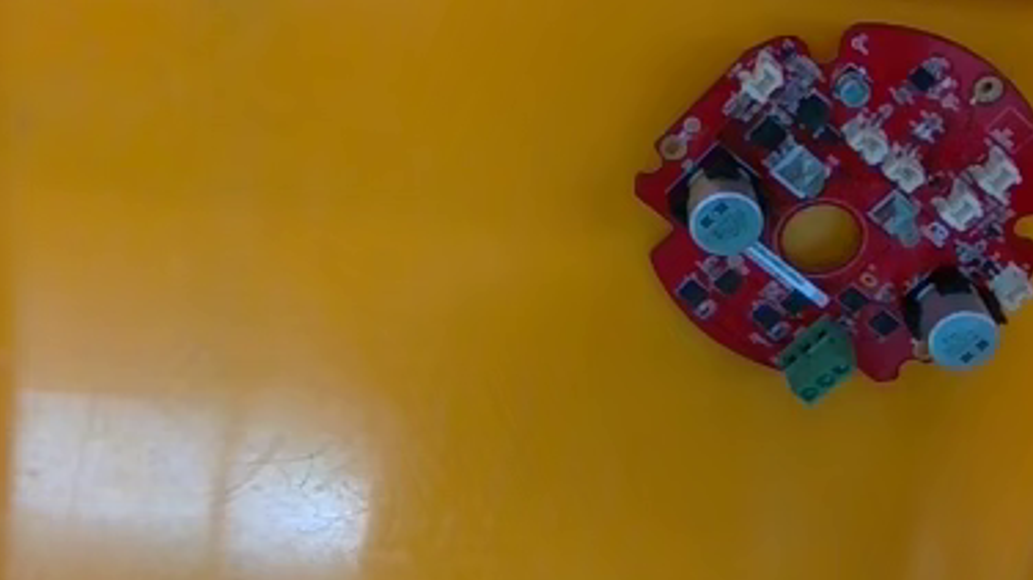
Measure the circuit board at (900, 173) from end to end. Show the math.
Real span ≈ 9.1 cm
Edge pixels: (670, 291), (1029, 107)
Span in pixels = √((1029 - 670)² + (291 - 107)²) = 403 px
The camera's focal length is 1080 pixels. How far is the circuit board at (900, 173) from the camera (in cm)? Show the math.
Distance = focal length × real span / span in pixels = 1080 × 9.1 / 403 = 24.4 cm
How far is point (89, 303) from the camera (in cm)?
26.6
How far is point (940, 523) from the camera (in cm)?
29.1
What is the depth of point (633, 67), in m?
0.247
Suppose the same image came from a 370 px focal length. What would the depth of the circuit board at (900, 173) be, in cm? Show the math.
Distance = focal length × real span / span in pixels = 370 × 9.1 / 403 = 8.4 cm
